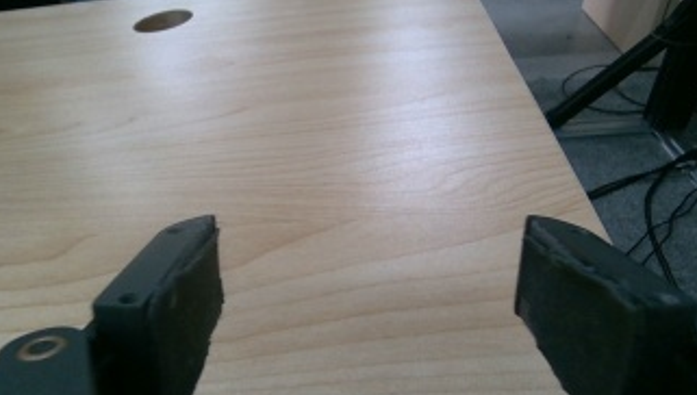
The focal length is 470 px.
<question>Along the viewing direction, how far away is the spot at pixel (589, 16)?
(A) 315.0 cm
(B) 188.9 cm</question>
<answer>(B) 188.9 cm</answer>
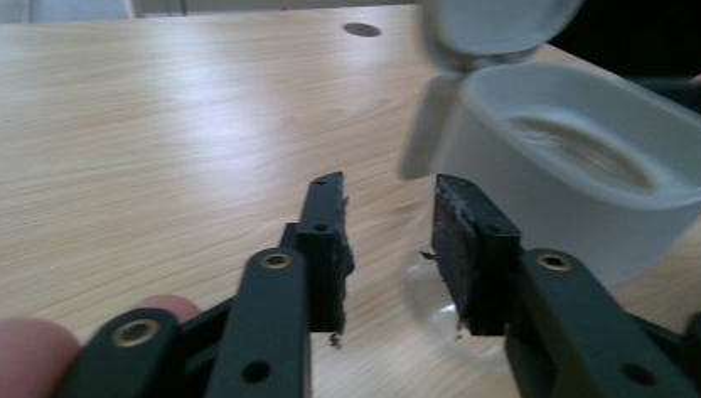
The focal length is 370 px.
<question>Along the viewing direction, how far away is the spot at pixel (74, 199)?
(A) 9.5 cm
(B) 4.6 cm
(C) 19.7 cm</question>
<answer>(C) 19.7 cm</answer>
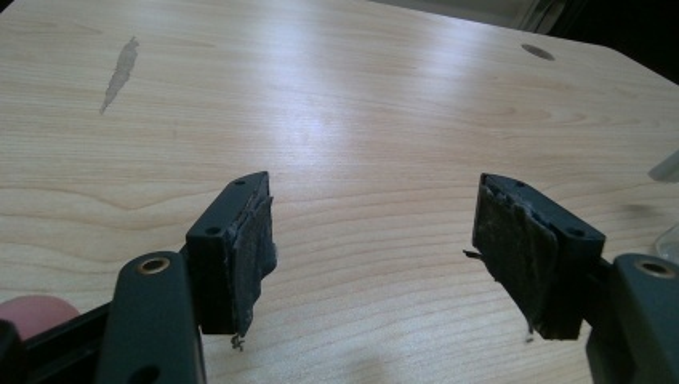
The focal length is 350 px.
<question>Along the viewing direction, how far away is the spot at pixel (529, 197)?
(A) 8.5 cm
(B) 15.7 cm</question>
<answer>(A) 8.5 cm</answer>
